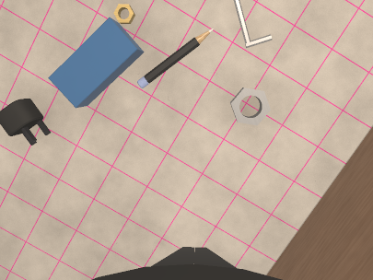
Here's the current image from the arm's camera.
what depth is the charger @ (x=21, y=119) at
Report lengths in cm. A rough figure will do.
39
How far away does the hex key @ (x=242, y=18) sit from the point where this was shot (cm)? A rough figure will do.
39
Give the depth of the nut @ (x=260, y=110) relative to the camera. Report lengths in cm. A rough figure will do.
39
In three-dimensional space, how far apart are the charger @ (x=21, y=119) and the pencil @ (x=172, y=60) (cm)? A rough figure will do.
18
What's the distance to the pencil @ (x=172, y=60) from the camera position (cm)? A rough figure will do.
39
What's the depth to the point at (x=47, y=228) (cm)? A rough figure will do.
45
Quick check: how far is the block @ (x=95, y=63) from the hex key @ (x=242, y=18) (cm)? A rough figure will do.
17
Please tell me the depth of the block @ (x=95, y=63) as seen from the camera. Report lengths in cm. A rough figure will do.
37
